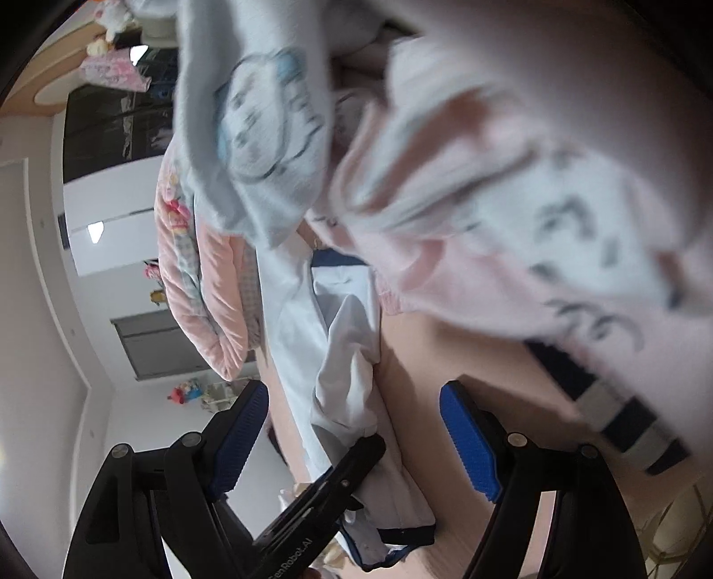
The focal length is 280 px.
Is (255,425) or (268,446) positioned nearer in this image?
(255,425)

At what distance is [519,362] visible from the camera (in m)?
0.088

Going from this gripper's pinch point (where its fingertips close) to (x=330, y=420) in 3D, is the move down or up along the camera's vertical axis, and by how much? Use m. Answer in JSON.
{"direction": "down", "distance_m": 0.031}

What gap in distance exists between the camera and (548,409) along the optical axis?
7.6cm

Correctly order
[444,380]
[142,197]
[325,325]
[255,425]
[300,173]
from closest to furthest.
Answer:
[300,173] → [255,425] → [444,380] → [325,325] → [142,197]

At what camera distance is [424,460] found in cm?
15.2

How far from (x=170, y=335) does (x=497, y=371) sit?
321.7cm

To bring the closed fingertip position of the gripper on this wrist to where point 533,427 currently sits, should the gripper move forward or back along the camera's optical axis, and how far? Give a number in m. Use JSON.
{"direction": "back", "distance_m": 0.047}

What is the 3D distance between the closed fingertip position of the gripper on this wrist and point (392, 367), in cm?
4.6

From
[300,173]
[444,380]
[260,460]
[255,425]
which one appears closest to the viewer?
[300,173]

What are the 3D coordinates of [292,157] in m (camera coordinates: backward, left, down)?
(-0.064, 0.017, -0.040)

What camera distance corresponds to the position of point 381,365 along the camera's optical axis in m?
0.181

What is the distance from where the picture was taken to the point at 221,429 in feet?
0.248

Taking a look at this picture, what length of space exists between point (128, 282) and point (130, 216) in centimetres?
91.8

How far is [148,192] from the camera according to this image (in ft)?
4.676

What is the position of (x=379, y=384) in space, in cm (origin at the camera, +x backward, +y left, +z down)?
(-18.7, -1.6, 5.3)

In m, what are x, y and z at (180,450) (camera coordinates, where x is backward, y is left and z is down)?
(-0.061, 0.052, 0.042)

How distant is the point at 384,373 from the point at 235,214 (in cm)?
13.6

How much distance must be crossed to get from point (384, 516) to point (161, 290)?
8.505 feet

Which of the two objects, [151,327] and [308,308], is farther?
[151,327]

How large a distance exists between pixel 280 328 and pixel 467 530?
22.0 cm

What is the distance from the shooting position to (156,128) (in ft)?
4.107

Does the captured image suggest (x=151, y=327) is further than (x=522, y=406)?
Yes

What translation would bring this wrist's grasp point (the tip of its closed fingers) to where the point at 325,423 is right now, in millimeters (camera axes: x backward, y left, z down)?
(-27, 20, 34)

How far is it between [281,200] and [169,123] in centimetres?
220.8

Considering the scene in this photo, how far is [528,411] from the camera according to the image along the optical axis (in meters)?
0.084

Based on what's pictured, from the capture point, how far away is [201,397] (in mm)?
2579
